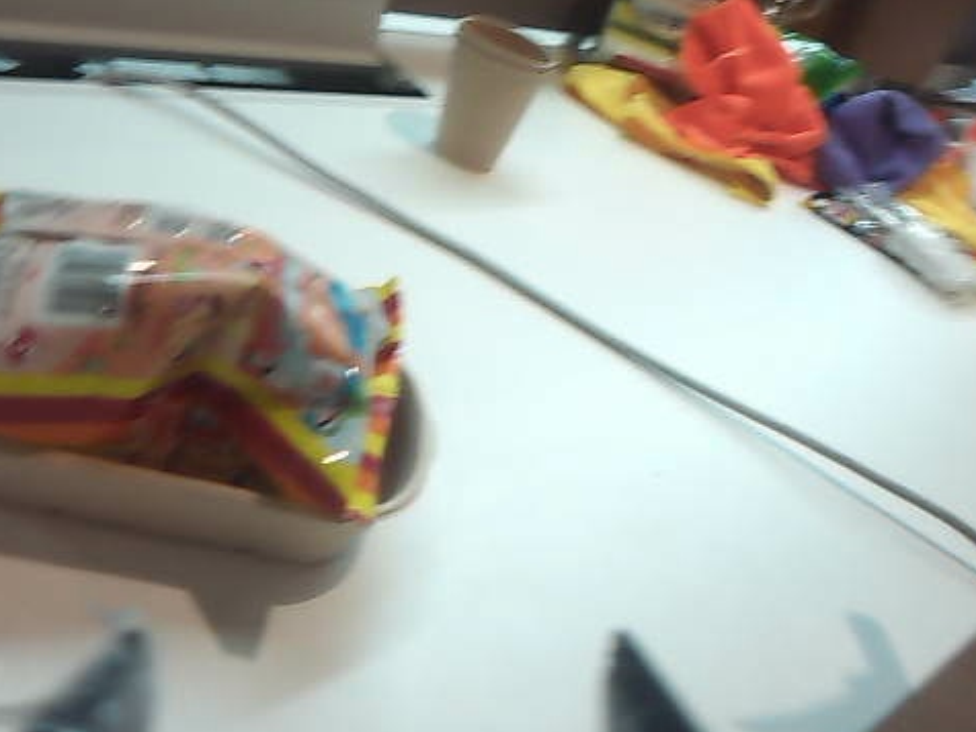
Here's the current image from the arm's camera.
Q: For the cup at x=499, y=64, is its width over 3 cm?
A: Yes.
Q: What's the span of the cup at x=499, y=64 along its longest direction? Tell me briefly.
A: 11 cm or so.
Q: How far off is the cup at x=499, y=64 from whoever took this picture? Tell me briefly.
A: The depth is 67 cm.
